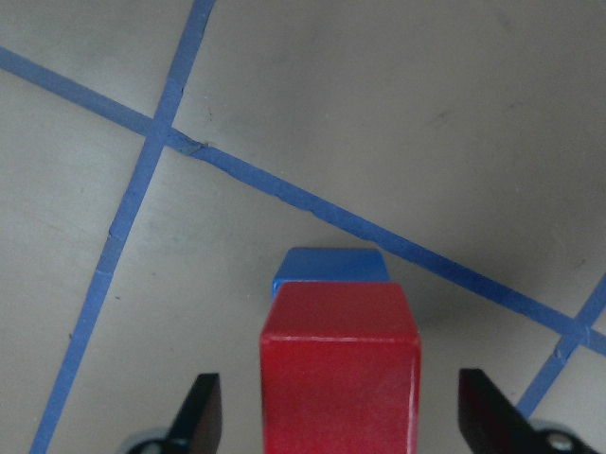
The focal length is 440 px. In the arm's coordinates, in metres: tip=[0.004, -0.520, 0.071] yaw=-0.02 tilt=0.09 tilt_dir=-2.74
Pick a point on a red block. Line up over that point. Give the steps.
Red block: at (342, 345)
Where the gripper would land: (337, 385)
Gap right in the image ≈ 0.002 m
Gap up in the image ≈ 0.026 m
Image right, in the arm's axes = (cos(yaw), sin(yaw)) = (cos(-0.02), sin(-0.02)) = (1.000, -0.020)
Image up, in the arm's axes = (-sin(yaw), cos(yaw)) = (0.020, 1.000)
Move = gap right × image right + gap up × image up = 0.002 × (1.000, -0.020) + 0.026 × (0.020, 1.000) = (0.003, 0.026) m
Goal = tip + move = (0.004, -0.520) + (0.003, 0.026) = (0.007, -0.494) m
Distance to move = √(0.003² + 0.026²) = 0.026 m
Already lined up (within 0.02 m)? 0.026 ≥ 0.02, so no
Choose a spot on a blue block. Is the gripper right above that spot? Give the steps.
Blue block: at (306, 264)
Where the gripper would land: (337, 385)
Gap right in the image ≈ -0.014 m
Gap up in the image ≈ 0.035 m
Image right, in the arm's axes = (cos(yaw), sin(yaw)) = (cos(-0.02), sin(-0.02)) = (1.000, -0.020)
Image up, in the arm's axes = (-sin(yaw), cos(yaw)) = (0.020, 1.000)
Move = gap right × image right + gap up × image up = -0.014 × (1.000, -0.020) + 0.035 × (0.020, 1.000) = (-0.013, 0.035) m
Goal = tip + move = (0.004, -0.520) + (-0.013, 0.035) = (-0.009, -0.485) m
Distance to move = √((-0.013)² + 0.035²) = 0.037 m
Lined up (within 0.02 m)? 0.037 ≥ 0.02, so no
